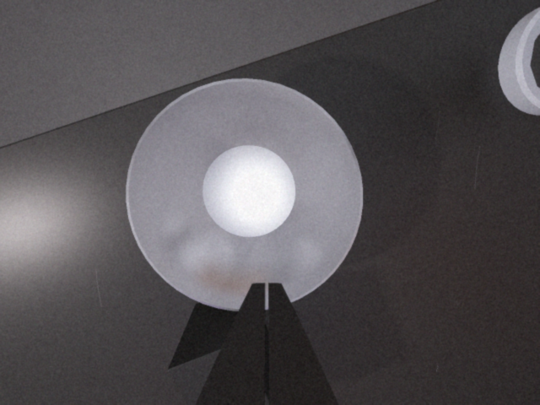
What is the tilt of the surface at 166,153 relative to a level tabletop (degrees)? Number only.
54
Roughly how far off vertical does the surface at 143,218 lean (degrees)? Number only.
31
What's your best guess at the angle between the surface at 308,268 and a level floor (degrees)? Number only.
56
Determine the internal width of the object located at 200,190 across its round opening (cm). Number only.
17
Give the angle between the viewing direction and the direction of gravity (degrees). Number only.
11
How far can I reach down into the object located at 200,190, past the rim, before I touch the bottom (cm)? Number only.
5
